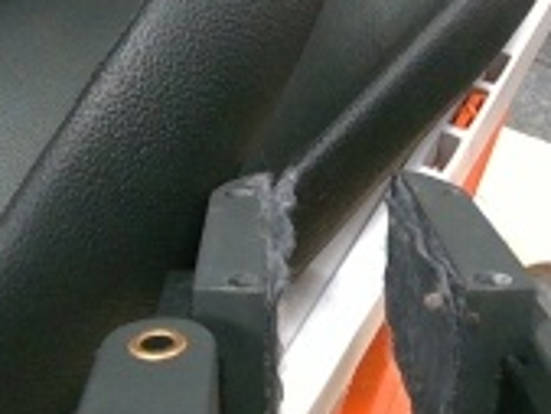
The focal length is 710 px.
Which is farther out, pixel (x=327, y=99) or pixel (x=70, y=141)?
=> Pixel (x=327, y=99) is farther.
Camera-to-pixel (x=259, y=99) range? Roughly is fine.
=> Depth: 4in.
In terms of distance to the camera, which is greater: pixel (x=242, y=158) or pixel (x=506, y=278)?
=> Pixel (x=242, y=158), I'd say.
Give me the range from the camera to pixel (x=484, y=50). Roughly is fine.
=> That's 6in.
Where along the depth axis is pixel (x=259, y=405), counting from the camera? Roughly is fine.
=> Roughly 3in from the viewpoint.
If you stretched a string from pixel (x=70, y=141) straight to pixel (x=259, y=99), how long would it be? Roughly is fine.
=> Roughly 1in.
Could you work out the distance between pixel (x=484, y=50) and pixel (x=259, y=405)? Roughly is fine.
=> Around 4in.
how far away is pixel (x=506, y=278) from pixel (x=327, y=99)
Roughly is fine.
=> It comes to 2in.
